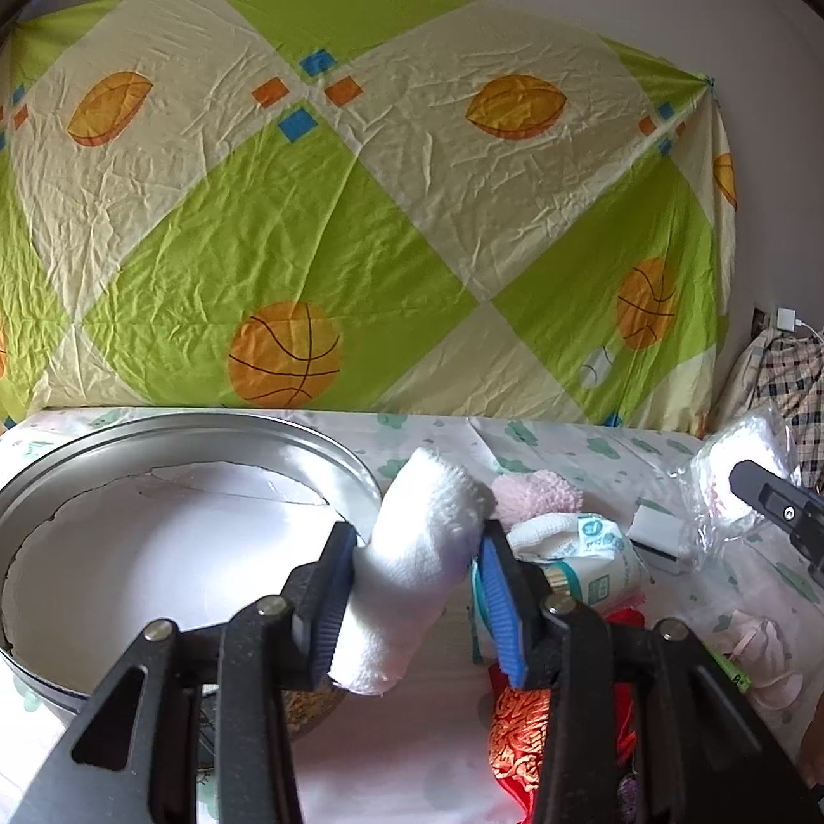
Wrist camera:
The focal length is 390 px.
Query: width of the rolled white cloth at (409,577)?
Result: About 31 millimeters.
Query: Which of these is closer to the viewer: the rolled white cloth at (409,577) or the round metal tin at (174,438)?
Result: The rolled white cloth.
